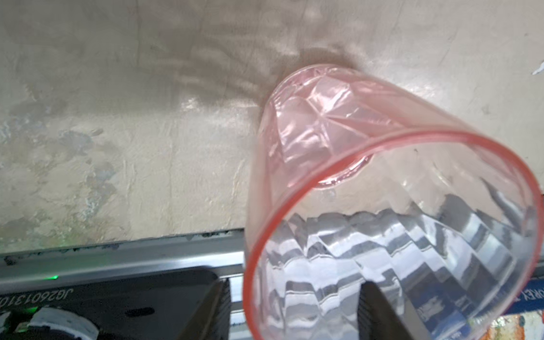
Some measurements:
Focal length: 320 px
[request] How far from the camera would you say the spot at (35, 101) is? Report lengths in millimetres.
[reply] About 145 millimetres
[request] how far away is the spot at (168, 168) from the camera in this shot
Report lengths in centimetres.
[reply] About 16.8 centimetres
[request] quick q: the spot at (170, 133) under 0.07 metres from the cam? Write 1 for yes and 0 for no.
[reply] 0
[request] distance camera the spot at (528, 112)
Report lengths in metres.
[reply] About 0.171 metres
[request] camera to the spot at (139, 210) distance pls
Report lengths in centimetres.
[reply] About 17.9 centimetres
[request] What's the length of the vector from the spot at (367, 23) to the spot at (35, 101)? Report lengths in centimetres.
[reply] About 14.9 centimetres
